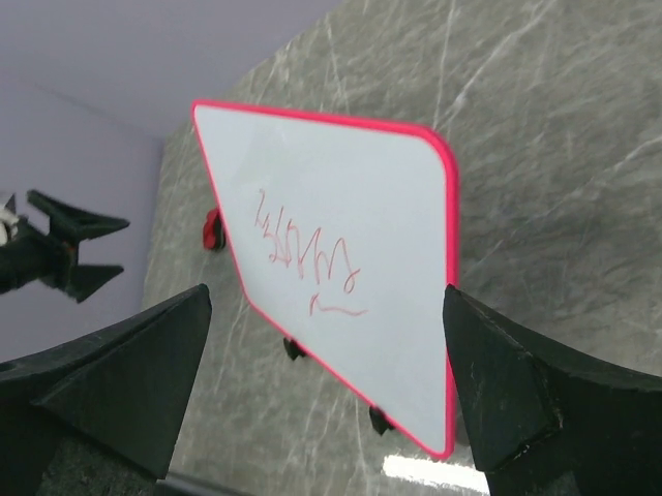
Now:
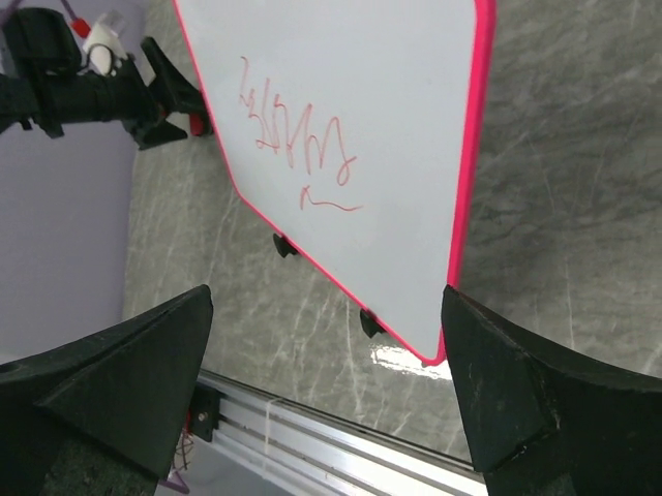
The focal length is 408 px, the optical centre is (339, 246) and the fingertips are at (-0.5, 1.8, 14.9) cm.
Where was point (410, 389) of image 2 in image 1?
[423, 488]
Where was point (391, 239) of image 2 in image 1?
[394, 338]
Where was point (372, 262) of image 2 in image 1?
[379, 360]
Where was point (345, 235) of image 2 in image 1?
[353, 336]
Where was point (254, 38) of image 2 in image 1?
[272, 176]
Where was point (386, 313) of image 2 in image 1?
[394, 409]
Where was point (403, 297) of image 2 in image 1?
[409, 391]
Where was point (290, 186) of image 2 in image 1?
[300, 294]
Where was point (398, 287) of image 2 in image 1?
[404, 383]
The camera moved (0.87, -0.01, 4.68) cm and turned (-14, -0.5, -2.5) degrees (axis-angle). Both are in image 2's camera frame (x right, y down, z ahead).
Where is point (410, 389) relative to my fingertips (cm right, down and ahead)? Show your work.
Same point in image 1: (423, 488)
Lens distortion: small, but the parallax is too slight for a reliable depth
Depth by eye ≈ 36.6 cm
Right of the camera = (x - centre x) × depth / focal length = (410 - 339) × 36.6 / 408 = 6.4 cm
Down from the camera = (y - centre y) × depth / focal length = (389 - 246) × 36.6 / 408 = 12.8 cm
Offset = (right, down, depth) - fingertips = (6.4, 12.8, 36.6) - (-0.5, 1.8, 14.9) = (6.9, 11.0, 21.7) cm
Between the fingers? no
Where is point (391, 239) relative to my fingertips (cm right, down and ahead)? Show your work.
Same point in image 1: (394, 338)
Lens distortion: small
Corrected for the turn = (394, 338) rotated by (14, 0.5, 2.5) degrees = (394, 239)
Shift in x = 394 - 391 = 3 px, too small to triangulate
Depth by eye ≈ 27.7 cm
Right of the camera = (x - centre x) × depth / focal length = (391 - 339) × 27.7 / 408 = 3.5 cm
Down from the camera = (y - centre y) × depth / focal length = (239 - 246) × 27.7 / 408 = -0.5 cm
Offset = (right, down, depth) - fingertips = (3.5, -0.5, 27.7) - (-0.5, 1.8, 14.9) = (4.0, -2.3, 12.8) cm
Between the fingers? no
